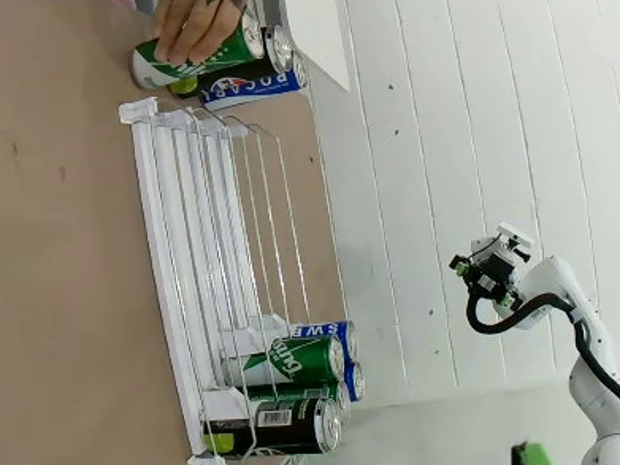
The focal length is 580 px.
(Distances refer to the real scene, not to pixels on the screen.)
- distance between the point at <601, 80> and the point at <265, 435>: 186.8cm
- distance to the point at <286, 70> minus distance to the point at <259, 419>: 8.7cm
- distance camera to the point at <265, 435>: 53.7cm
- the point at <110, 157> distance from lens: 51.5cm
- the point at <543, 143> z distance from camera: 192.2cm
